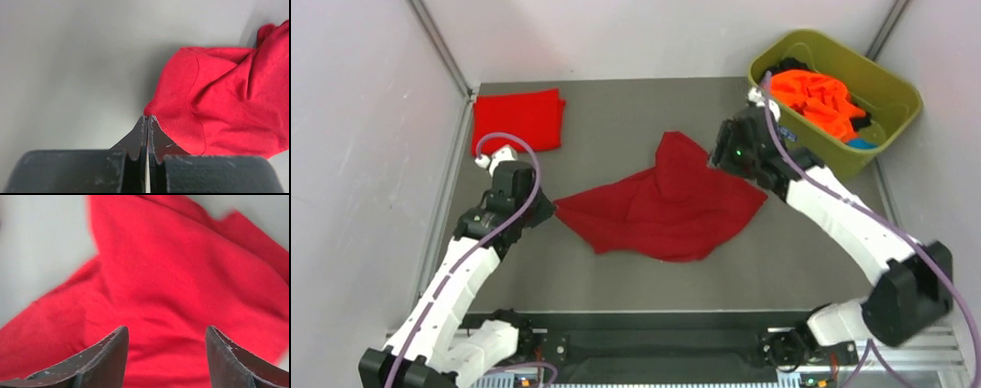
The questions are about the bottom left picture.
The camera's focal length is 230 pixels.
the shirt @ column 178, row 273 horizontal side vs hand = right
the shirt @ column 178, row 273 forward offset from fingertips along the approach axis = 13.4 centimetres
